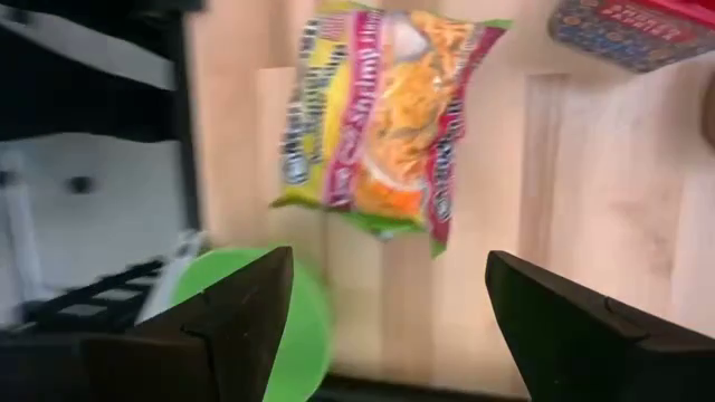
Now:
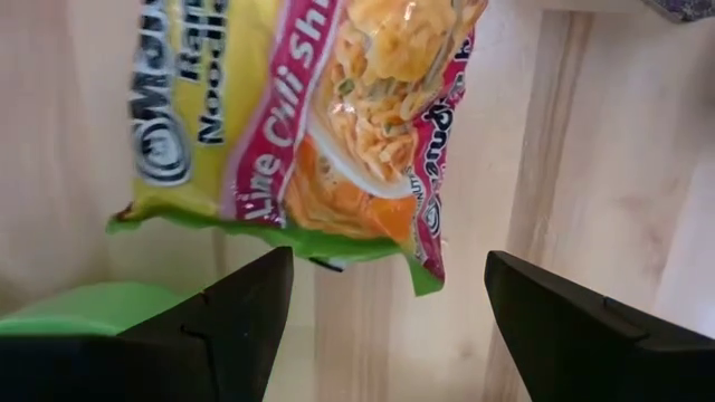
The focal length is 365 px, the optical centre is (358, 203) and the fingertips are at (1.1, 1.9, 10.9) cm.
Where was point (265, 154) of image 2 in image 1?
[340, 167]
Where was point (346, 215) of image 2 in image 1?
[382, 201]
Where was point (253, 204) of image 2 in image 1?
[337, 197]
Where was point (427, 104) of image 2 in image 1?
[431, 139]
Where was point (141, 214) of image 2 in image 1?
[283, 203]
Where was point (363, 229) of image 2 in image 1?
[392, 210]
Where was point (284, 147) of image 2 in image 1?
[351, 165]
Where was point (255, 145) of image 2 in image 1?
[337, 164]
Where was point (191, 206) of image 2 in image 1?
[308, 198]
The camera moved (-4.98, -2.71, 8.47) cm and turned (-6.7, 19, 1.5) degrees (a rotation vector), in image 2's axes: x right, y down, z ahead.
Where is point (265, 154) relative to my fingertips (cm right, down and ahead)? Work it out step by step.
Same point in image 1: (340, 167)
Lens distortion: small
Corrected for the turn = (340, 167) rotated by (6.7, -19, -1.5) degrees = (208, 120)
Parallax in x = 208 − 265 = -57 px
Pixels from centre = 208 − 358 = -150 px
Depth = (focal length × move right − pixels from centre × move ahead) ÷ parallax = (365 × (-4.98) − (-150) × 8.47) ÷ (-57) = (-1817.7 − (-1270.5)) ÷ (-57) = -547.2 ÷ (-57) = 9.6 cm
Right of the camera = (x − centre x) × depth ÷ focal length = (265 − 358) × 9.6 ÷ 365 = -2.4 cm
Down from the camera = (y − centre y) × depth ÷ focal length = (154 − 203) × 9.6 ÷ 365 = -1.3 cm
From the fingertips = (right, down, depth) − fingertips = (-2.4, -1.3, 9.6) − (1.1, 1.9, 10.9) = (-3.5, -3.2, -1.3) cm
Between the fingers? no
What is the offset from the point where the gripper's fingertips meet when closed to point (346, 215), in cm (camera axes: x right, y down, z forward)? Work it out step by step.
Same point in image 1: (382, 201)
Lens distortion: small
Corrected for the turn = (382, 201) rotated by (6.7, -19, -1.5) degrees = (257, 158)
Parallax in x = 257 − 346 = -89 px
Pixels from centre = 257 − 358 = -101 px
Depth = (focal length × move right − pixels from centre × move ahead) ÷ parallax = (365 × (-4.98) − (-101) × 8.47) ÷ (-89) = (-1817.7 − (-855.47)) ÷ (-89) = -962.23 ÷ (-89) = 10.8 cm
Right of the camera = (x − centre x) × depth ÷ focal length = (346 − 358) × 10.8 ÷ 365 = -0.4 cm
Down from the camera = (y − centre y) × depth ÷ focal length = (215 − 203) × 10.8 ÷ 365 = 0.4 cm
From the fingertips = (right, down, depth) − fingertips = (-0.4, 0.4, 10.8) − (1.1, 1.9, 10.9) = (-1.5, -1.5, -0.1) cm
Between the fingers? maybe
